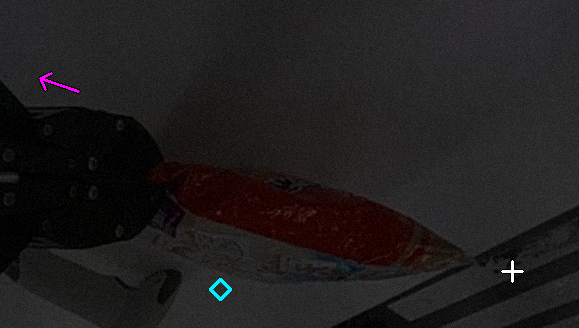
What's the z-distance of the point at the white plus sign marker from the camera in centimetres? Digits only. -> 227.3
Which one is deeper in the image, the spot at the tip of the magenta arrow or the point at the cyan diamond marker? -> point at the cyan diamond marker
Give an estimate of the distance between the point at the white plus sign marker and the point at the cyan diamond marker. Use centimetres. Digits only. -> 242.7
